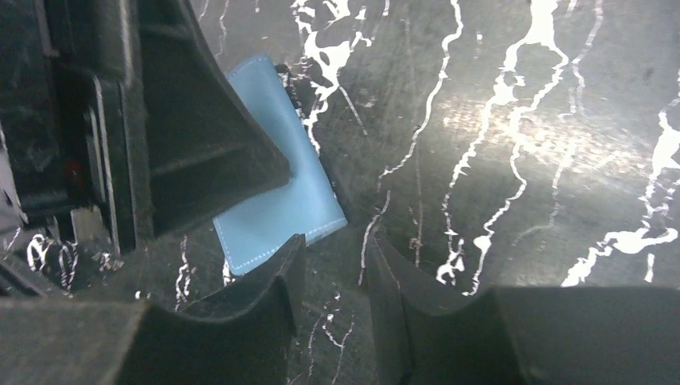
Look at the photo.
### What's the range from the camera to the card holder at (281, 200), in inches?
7.2 in

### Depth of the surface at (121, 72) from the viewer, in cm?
8.7 cm

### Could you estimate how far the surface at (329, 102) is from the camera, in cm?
19.1 cm

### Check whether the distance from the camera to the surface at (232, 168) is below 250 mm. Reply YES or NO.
YES

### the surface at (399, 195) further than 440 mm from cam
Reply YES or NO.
NO

